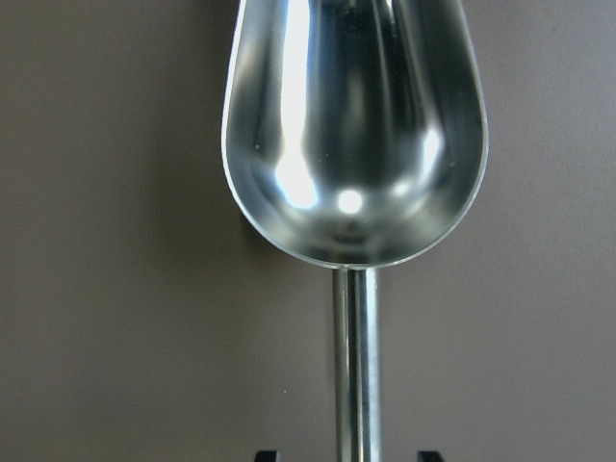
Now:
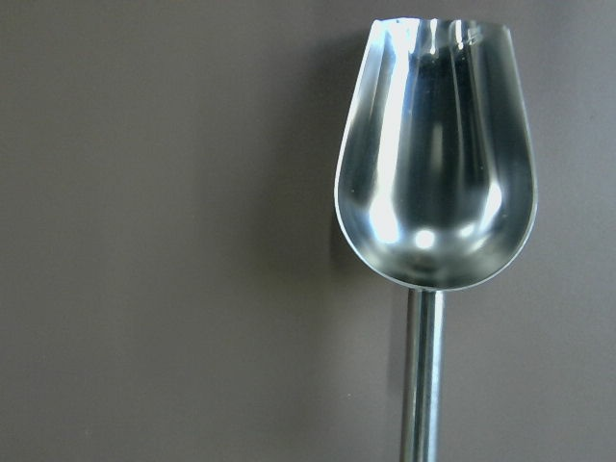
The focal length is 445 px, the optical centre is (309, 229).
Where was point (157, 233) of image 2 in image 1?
[45, 211]
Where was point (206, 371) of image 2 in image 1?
[149, 386]
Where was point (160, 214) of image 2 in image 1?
[44, 183]
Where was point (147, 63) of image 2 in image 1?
out of view
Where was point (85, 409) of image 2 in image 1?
out of view
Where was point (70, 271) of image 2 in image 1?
out of view
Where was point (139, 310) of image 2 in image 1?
[42, 320]
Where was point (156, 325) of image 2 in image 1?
[70, 337]
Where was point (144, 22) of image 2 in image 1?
out of view
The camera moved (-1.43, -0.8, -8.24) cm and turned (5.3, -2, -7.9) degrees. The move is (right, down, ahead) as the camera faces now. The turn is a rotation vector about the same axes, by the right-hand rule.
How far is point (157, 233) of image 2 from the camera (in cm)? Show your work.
Same point in image 1: (45, 211)
Lens distortion: small
With the camera's turn undone = (45, 211) rotated by (-5.3, 2, 7.9) degrees = (68, 218)
Disparity in x = 68 − 157 = -89 px
Pixels from centre = 68 − 309 = -241 px
Depth = (focal length × move right − pixels from centre × move ahead) / disparity = (445 × (-1.43) − (-241) × (-8.24)) / (-89) = (-636.35 − 1985.84) / (-89) = -2622.19 / (-89) = 29.5 cm
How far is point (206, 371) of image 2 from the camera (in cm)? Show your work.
Same point in image 1: (149, 386)
Lens distortion: small
With the camera's turn undone = (149, 386) rotated by (-5.3, 2, 7.9) degrees = (138, 408)
Disparity in x = 138 − 206 = -68 px
Pixels from centre = 138 − 309 = -171 px
Depth = (focal length × move right − pixels from centre × move ahead) / disparity = (445 × (-1.43) − (-171) × (-8.24)) / (-68) = (-636.35 − 1409.04) / (-68) = -2045.39 / (-68) = 30.1 cm
